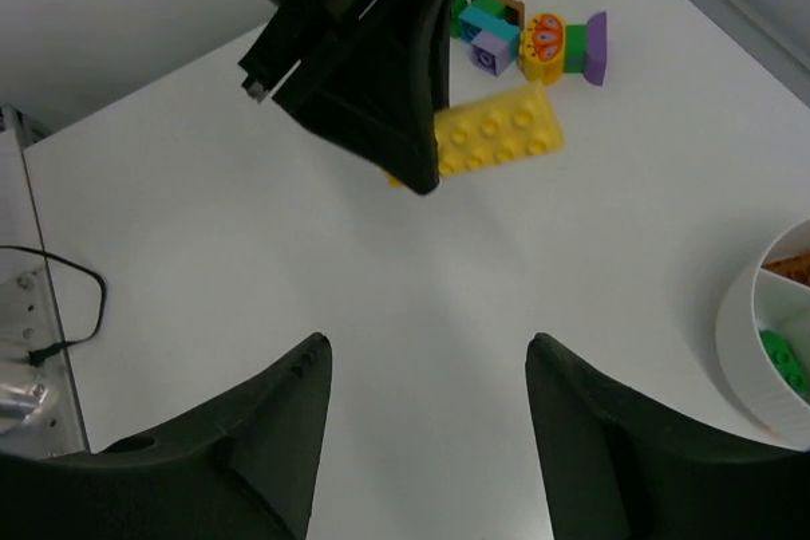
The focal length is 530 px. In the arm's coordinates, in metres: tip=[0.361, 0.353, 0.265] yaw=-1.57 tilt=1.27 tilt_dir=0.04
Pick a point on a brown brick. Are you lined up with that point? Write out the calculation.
Brown brick: at (806, 267)
Where the gripper would land if it went straight down: (481, 444)
Gap right in the picture ≈ 0.237 m
Gap up in the picture ≈ 0.107 m
Picture right, in the arm's axes = (cos(yaw), sin(yaw)) = (cos(-1.57), sin(-1.57)) = (0.001, -1.000)
Picture up, in the arm's axes = (-sin(yaw), cos(yaw)) = (1.000, 0.001)
Move = gap right × picture right + gap up × picture up = 0.237 × (0.001, -1.000) + 0.107 × (1.000, 0.001) = (0.107, -0.237) m
New position = tip + move = (0.361, 0.353) + (0.107, -0.237) = (0.468, 0.116) m
Length of the move = √(0.107² + (-0.237)²) = 0.260 m
Lined up (within 0.02 m)? 0.260 ≥ 0.02, so no
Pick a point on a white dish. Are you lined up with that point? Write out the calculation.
White dish: at (746, 367)
Where the gripper would land if it went straight down: (481, 444)
Gap right in the picture ≈ 0.175 m
Gap up in the picture ≈ 0.036 m
Picture right, in the arm's axes = (cos(yaw), sin(yaw)) = (cos(-1.57), sin(-1.57)) = (0.001, -1.000)
Picture up, in the arm's axes = (-sin(yaw), cos(yaw)) = (1.000, 0.001)
Move = gap right × picture right + gap up × picture up = 0.175 × (0.001, -1.000) + 0.036 × (1.000, 0.001) = (0.036, -0.175) m
New position = tip + move = (0.361, 0.353) + (0.036, -0.175) = (0.397, 0.178) m
Length of the move = √(0.036² + (-0.175)²) = 0.179 m
Lined up (within 0.02 m)? 0.179 ≥ 0.02, so no
